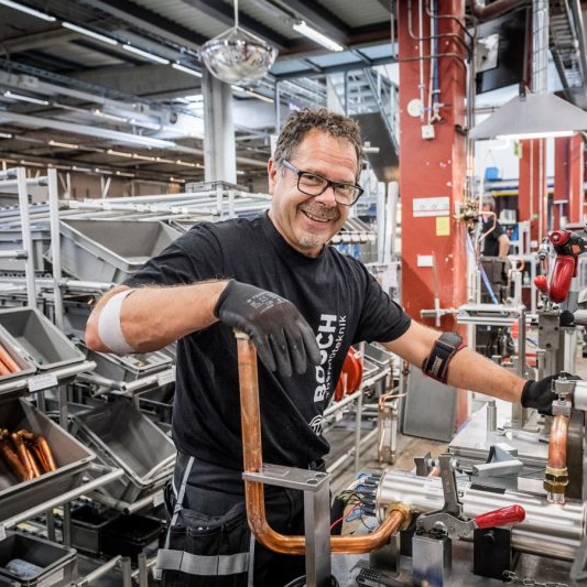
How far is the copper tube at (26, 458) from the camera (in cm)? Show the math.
Edge pixels: (18, 431), (35, 477)
Real size ≈ 21.1 cm
Apparent size = √((35 − 18)² + (477 − 431)²) = 49 px
Focal length ≈ 570 px
Depth = focal length × real size / apparent size = 570 × 21.1 / 49 = 245.4 cm
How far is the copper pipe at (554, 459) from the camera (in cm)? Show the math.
Edge pixels: (557, 416), (555, 503)
Real size ≈ 16.4 cm
Apparent size = √((557 − 555)² + (503 − 416)²) = 87 px
Depth = focal length × real size / apparent size = 570 × 16.4 / 87 = 107.4 cm
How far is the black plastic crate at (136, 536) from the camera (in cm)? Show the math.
Edge pixels: (100, 534), (162, 534)
Real size ≈ 32.6 cm
Apparent size = 162 − 100 = 62 px
Depth = focal length × real size / apparent size = 570 × 32.6 / 62 = 299.7 cm
